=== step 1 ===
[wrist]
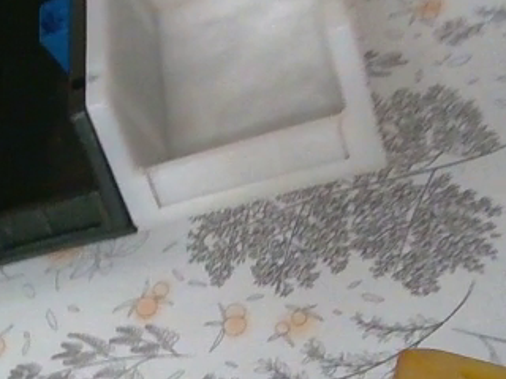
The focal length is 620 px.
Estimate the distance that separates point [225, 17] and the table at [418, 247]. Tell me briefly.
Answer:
My estimate is 18.5 centimeters.
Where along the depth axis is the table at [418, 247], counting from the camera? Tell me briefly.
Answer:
It's about 28.7 centimeters away.
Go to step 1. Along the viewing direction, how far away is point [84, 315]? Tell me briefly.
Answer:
About 31.9 centimeters from the camera.
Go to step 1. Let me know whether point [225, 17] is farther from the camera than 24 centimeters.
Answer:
yes
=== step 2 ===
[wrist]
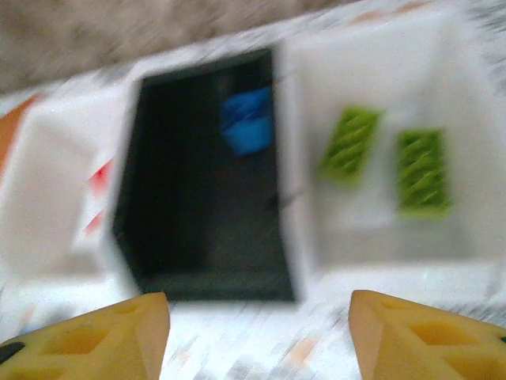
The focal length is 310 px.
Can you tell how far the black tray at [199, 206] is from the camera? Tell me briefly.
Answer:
28.0 centimeters from the camera.
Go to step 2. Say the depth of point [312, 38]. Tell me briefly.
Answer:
Maybe 21.7 centimeters.
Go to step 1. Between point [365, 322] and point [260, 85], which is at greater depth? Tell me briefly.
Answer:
The farther one is point [260, 85].
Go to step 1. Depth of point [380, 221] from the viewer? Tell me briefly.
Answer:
Approximately 29.7 centimeters.
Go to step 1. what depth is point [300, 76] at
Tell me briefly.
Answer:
About 34.4 centimeters from the camera.
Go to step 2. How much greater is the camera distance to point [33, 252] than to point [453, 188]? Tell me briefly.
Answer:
5.5 centimeters behind.
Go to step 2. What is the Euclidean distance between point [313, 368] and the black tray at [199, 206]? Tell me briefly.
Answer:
Somewhere around 15.8 centimeters.
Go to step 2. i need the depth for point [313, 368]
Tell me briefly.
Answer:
Depth: 20.8 centimeters.
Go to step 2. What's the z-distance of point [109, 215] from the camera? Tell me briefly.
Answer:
21.0 centimeters.
